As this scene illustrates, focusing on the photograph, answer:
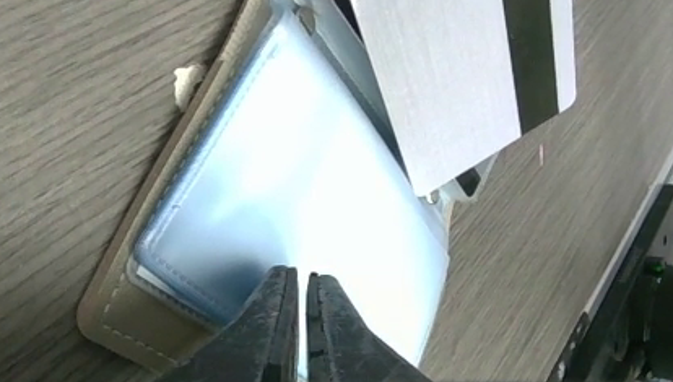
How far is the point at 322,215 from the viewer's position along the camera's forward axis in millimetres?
160

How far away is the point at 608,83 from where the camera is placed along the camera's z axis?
0.351 m

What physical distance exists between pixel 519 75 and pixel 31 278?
12.5 centimetres

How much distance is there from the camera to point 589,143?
13.09 inches

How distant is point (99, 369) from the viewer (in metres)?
0.124

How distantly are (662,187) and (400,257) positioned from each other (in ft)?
1.062

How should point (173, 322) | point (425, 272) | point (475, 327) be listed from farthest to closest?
1. point (475, 327)
2. point (425, 272)
3. point (173, 322)

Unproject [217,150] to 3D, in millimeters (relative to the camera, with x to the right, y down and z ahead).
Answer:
(-23, -8, 136)

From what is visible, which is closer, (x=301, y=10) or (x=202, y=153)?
(x=202, y=153)

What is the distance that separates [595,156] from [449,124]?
191 mm

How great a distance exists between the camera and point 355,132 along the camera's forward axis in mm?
167

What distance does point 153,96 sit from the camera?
0.130m

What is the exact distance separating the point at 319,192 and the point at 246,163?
0.90 inches

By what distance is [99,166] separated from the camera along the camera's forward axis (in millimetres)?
122

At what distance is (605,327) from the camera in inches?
13.58

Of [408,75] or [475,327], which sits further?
[475,327]

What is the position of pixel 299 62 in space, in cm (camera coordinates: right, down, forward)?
(-0.8, -2.8, 15.2)

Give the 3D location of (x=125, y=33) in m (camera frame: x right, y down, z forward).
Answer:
(-0.038, -0.028, 0.124)

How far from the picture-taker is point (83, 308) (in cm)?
12.0

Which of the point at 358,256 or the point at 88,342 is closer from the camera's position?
the point at 88,342

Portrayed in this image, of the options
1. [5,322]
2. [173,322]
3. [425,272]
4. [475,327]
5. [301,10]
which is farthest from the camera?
[475,327]

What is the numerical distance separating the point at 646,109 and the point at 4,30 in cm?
37.9
